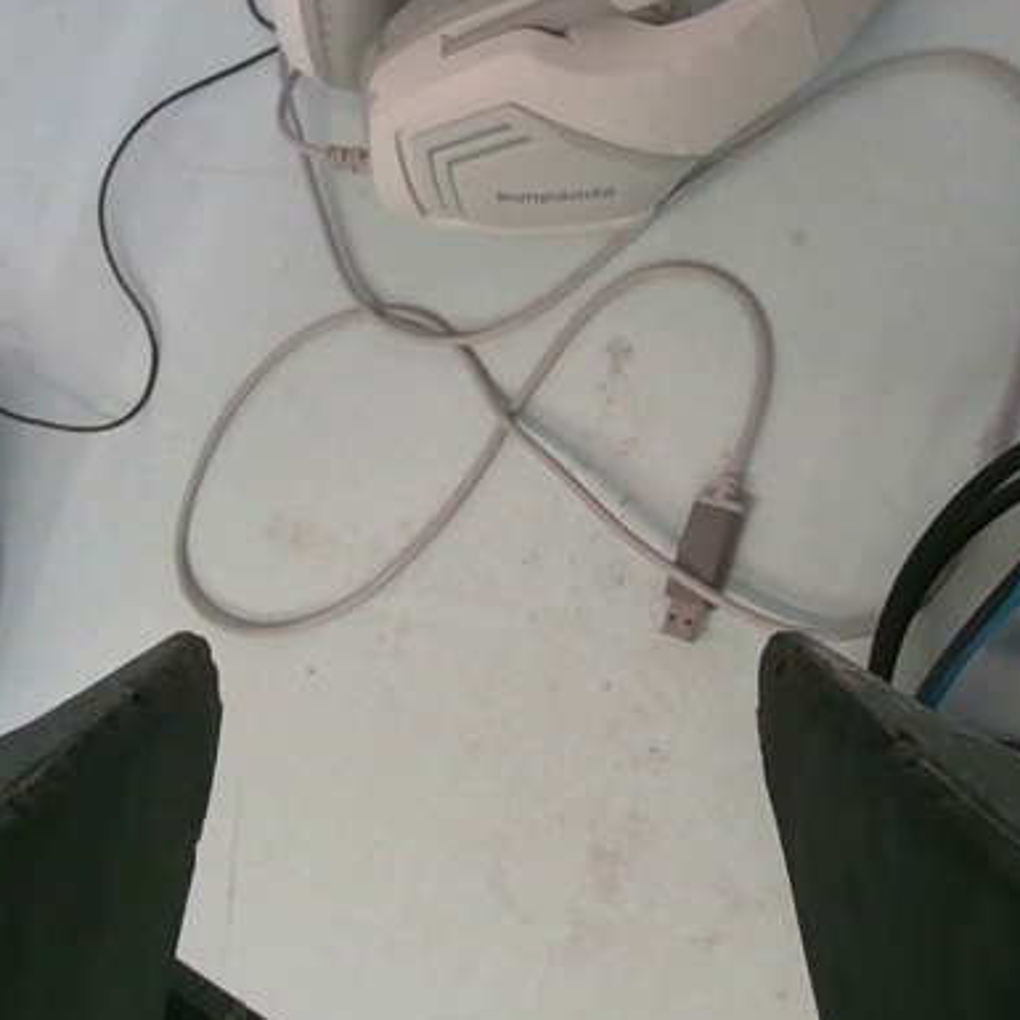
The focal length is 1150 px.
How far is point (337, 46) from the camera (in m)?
0.384
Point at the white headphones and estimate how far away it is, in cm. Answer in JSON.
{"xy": [552, 91], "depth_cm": 34.0}
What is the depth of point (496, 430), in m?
0.412
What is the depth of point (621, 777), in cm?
37.0
